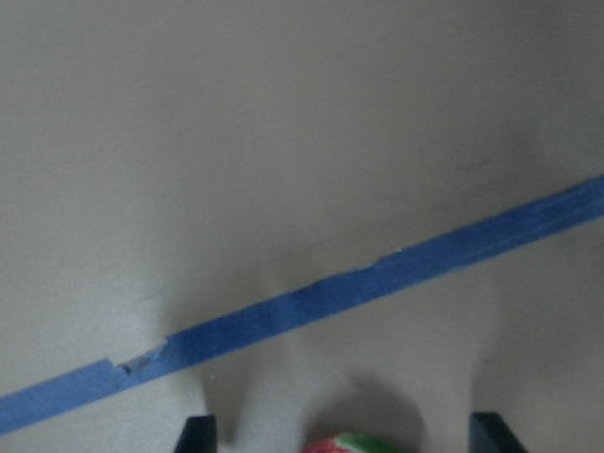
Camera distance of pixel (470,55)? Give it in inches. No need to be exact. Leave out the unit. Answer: 6
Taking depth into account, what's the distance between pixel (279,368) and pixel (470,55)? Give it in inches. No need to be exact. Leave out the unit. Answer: 4
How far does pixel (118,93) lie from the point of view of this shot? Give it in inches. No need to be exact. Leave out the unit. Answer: 6
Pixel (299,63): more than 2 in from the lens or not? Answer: yes
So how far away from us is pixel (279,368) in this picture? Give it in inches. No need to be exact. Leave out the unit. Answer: 6
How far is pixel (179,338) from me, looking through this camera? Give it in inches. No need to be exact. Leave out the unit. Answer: 6
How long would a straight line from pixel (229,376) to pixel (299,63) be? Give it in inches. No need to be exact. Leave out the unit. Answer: 3
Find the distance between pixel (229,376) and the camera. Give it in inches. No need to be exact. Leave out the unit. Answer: 6
